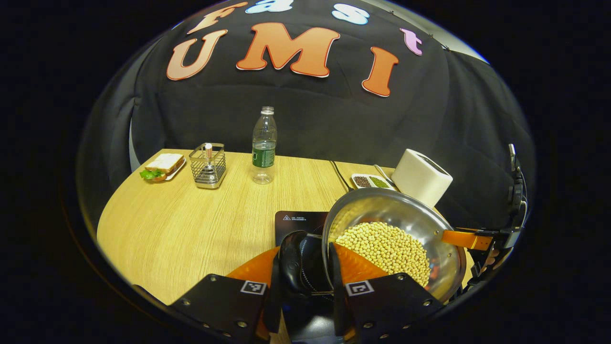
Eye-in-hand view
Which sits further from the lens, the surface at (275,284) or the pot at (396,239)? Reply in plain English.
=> I think the pot at (396,239).
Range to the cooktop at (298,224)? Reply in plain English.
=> Estimated at 9.8 inches.
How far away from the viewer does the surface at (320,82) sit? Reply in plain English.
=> That's 19.4 inches.
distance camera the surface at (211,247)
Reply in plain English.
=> Around 8.3 inches.
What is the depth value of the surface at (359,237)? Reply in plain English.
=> 8.4 inches.
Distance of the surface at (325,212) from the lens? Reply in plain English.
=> Looks like 11.1 inches.
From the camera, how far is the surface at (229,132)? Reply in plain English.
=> About 23.2 inches from the camera.
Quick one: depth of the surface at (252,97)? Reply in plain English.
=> Approximately 20.2 inches.
